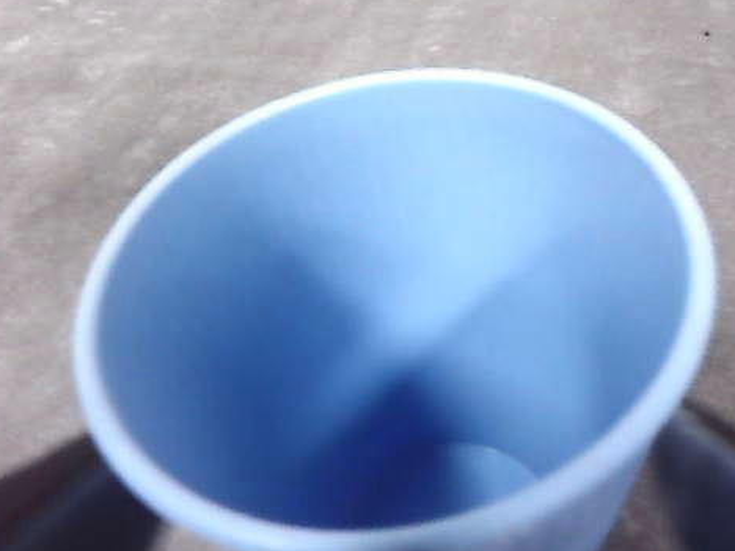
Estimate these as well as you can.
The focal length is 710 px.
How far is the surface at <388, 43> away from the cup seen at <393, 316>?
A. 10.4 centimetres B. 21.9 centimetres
B.
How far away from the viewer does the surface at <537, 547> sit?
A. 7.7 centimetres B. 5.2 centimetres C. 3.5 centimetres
A.
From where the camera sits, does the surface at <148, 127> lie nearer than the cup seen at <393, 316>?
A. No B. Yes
A.
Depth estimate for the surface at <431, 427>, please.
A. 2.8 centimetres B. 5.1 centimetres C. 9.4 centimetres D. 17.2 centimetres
D.
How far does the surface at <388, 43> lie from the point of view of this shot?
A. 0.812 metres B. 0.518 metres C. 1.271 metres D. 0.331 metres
D.
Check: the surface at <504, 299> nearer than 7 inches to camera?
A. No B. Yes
B.
